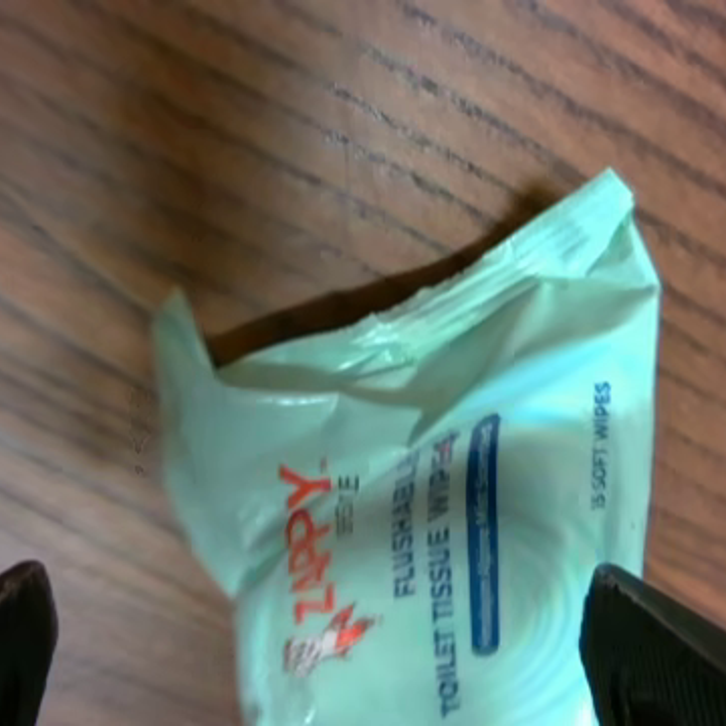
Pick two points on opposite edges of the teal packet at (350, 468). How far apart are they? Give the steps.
Physical size ≈ 9.4 cm
Endpoints: (166, 484), (652, 443)
Size in the image = √((652 − 166)² + (484 − 443)²) = 488 px
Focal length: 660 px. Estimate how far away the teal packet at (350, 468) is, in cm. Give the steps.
Distance from the camera = focal length × physical size ÷ size in the image = 660 × 9.4 ÷ 488 = 12.7 cm
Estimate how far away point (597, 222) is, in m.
0.114
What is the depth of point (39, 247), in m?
0.104
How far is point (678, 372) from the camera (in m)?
0.129
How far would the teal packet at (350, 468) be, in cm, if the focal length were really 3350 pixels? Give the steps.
Distance from the camera = focal length × physical size ÷ size in the image = 3350 × 9.4 ÷ 488 = 64.5 cm
